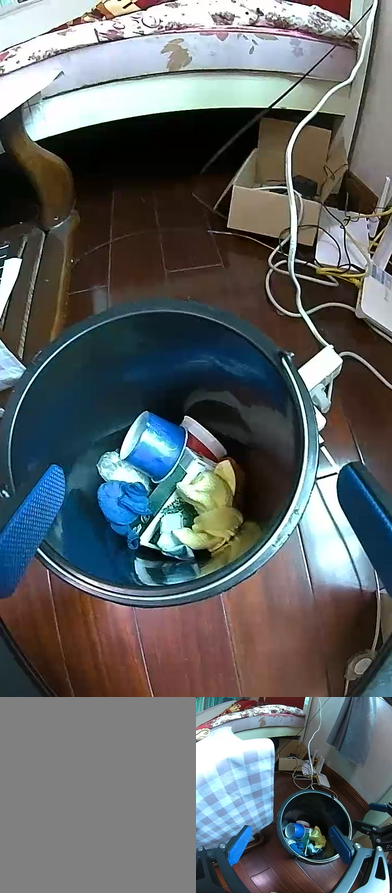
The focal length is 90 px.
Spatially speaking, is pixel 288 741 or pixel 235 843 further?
pixel 288 741

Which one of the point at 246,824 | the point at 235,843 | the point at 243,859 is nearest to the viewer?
the point at 235,843

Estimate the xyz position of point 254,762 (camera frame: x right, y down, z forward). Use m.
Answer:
(-0.042, -0.035, 0.087)

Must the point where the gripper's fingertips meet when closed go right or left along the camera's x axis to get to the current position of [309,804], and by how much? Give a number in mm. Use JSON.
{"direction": "right", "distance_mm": 71}

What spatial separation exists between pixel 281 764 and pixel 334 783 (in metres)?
0.49

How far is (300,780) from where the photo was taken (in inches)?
28.19

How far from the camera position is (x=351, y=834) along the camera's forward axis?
0.735 ft

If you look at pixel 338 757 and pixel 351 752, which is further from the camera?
pixel 338 757

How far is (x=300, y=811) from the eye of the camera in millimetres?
390

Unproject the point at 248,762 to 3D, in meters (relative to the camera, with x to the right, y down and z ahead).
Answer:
(-0.046, -0.034, 0.082)

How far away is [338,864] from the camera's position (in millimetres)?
353

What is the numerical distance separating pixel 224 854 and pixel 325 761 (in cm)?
92.5

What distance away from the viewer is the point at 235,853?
62mm

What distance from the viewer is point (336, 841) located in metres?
0.09

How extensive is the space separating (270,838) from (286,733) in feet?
2.71

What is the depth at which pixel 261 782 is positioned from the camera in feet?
0.37

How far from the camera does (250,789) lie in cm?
10.8

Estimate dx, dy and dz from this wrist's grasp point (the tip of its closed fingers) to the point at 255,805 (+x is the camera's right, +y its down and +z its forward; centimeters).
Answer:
(-5.5, -2.6, 0.9)

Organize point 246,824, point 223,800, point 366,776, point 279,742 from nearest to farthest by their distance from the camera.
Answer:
point 223,800, point 246,824, point 366,776, point 279,742

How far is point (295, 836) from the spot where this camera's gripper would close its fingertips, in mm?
265

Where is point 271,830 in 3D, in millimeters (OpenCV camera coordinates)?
(-112, 181, 438)

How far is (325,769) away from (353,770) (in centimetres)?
27.6

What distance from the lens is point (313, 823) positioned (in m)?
0.44

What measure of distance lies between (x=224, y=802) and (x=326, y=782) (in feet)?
2.38

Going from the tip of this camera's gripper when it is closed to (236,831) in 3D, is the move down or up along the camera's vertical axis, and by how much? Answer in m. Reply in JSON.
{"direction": "down", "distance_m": 0.031}

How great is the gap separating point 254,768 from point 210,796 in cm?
6.0
